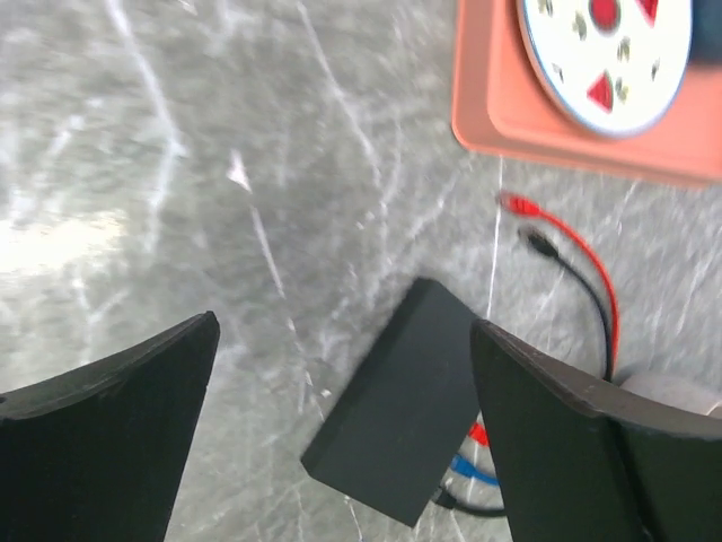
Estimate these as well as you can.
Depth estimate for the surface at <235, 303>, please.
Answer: The depth is 0.285 m.
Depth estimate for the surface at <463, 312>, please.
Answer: The depth is 0.329 m.
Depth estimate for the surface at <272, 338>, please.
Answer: The depth is 0.297 m.
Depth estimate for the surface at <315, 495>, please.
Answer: The depth is 0.319 m.
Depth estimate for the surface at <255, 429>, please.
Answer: The depth is 0.297 m.
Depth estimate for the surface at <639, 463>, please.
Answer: The depth is 0.058 m.
